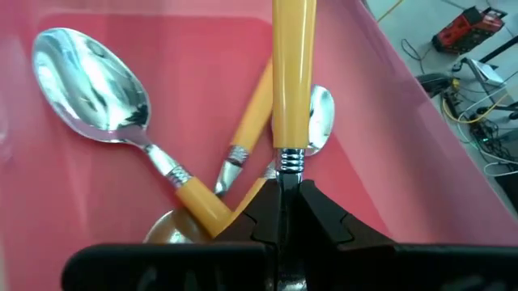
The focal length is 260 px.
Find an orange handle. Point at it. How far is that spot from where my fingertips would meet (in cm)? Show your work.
Where the fingertips would meet: at (287, 192), depth ≈ 10.9 cm
Orange handle: at (294, 11), depth ≈ 10.1 cm
Forward = object depth - fingertip depth = 10.1 - 10.9 = -0.8 cm
Right of the fingertips ≈ 0.2 cm
Down from the fingertips ≈ -7.1 cm
Distance = √(forward² + right² + down²) = √((-0.8)² + 0.2² + (-7.1)²) = 7.1 cm
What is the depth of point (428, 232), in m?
0.181
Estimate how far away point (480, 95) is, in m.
1.984
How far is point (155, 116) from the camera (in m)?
0.158
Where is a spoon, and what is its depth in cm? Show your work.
Location: (94, 92)
Edge pixels: (37, 36), (224, 222)
Size in pixels = √((224 - 37)² + (222 - 36)²) = 264 px
Real size ≈ 13.4 cm
Distance = focal length × real size / size in pixels = 260 × 13.4 / 264 = 13.2 cm
